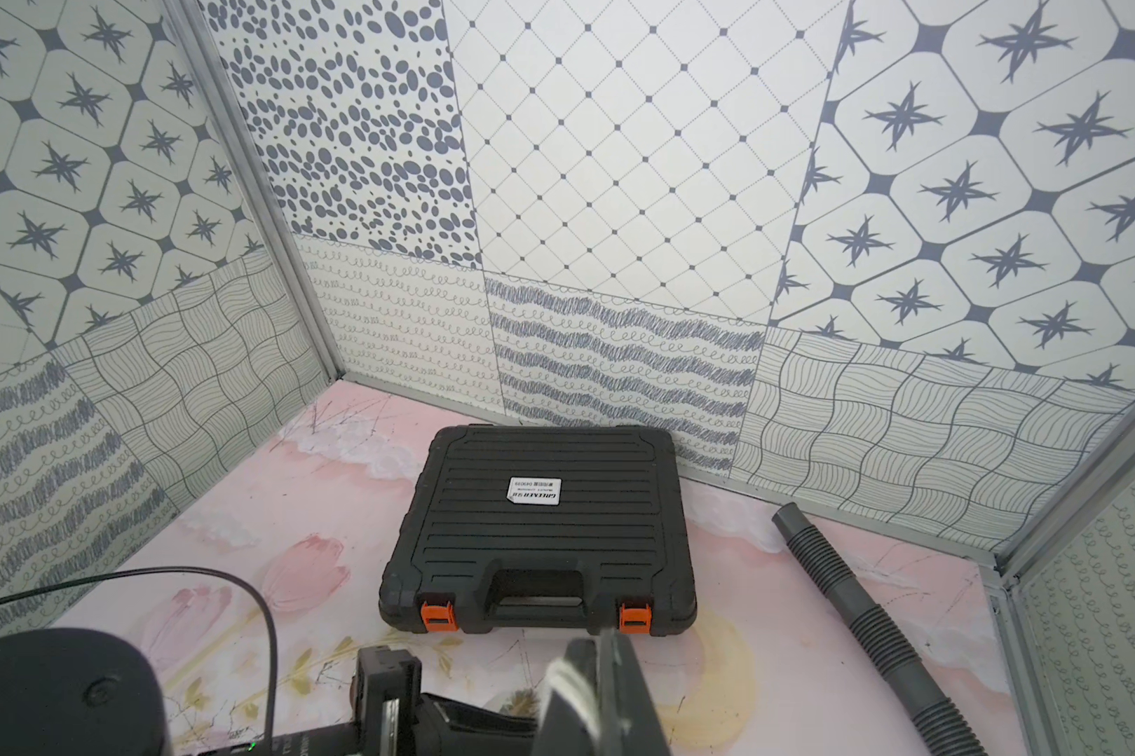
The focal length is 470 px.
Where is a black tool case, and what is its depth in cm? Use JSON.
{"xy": [574, 554], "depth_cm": 56.9}
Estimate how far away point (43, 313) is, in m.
0.56
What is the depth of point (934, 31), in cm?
39.5
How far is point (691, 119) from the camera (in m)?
0.50
